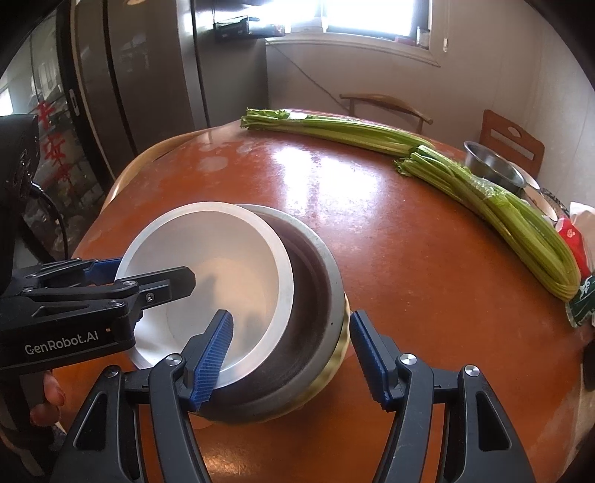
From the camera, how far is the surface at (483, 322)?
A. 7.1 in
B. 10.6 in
A.
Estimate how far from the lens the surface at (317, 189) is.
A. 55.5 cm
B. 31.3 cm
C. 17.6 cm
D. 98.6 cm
B.
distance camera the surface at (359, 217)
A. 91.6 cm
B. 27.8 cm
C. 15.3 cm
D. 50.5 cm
B.
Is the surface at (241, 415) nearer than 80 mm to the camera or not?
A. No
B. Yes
A.
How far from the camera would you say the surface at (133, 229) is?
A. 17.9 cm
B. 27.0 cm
B.
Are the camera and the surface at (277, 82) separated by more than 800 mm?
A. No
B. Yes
B.
